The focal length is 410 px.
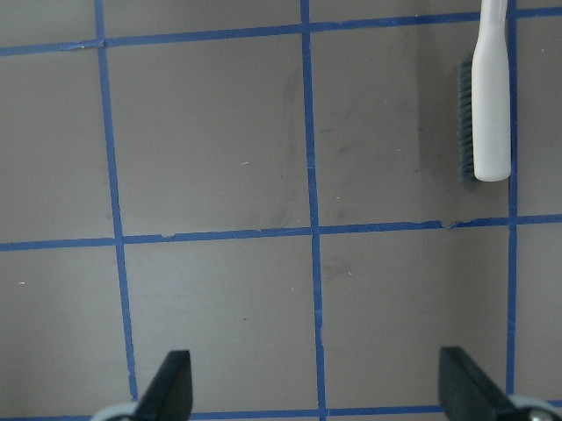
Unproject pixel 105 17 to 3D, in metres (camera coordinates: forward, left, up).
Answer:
(0.480, 0.208, 0.229)

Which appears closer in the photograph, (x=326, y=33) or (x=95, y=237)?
(x=326, y=33)

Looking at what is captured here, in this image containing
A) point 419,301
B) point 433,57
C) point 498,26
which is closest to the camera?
point 498,26

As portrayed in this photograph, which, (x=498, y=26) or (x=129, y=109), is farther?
(x=129, y=109)

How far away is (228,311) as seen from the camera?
517mm

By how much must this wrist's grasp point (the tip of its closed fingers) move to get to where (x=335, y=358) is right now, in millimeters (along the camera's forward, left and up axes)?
(359, -55, -129)

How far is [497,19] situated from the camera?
41.4cm

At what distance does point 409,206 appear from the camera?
49.2 cm

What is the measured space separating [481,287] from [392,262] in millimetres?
113

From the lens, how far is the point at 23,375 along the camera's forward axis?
54.0 centimetres

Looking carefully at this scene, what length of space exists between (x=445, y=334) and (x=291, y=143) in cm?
30.6

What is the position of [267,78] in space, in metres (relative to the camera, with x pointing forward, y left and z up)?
(0.481, 0.017, 0.158)

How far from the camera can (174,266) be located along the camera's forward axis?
51.3 cm

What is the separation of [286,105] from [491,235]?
0.292 meters

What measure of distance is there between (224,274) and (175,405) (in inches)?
15.39

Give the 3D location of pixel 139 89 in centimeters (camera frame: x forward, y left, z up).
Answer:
(48.8, 17.1, 14.7)

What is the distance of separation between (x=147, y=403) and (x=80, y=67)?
0.485m

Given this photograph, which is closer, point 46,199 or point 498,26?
point 498,26

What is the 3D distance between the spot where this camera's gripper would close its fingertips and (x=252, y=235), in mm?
349

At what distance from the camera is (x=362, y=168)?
19.26 inches

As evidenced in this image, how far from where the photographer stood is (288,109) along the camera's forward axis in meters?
0.484

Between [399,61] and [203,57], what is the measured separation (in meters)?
0.229

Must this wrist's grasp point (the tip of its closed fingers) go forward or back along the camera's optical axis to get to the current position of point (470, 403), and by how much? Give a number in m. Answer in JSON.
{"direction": "back", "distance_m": 0.039}

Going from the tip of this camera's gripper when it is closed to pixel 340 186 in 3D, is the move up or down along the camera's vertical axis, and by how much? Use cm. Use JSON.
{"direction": "up", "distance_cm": 8.9}

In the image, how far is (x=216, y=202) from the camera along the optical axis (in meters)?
0.501

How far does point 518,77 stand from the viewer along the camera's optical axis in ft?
1.541

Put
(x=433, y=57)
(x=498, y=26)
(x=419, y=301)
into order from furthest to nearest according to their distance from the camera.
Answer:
(x=419, y=301), (x=433, y=57), (x=498, y=26)
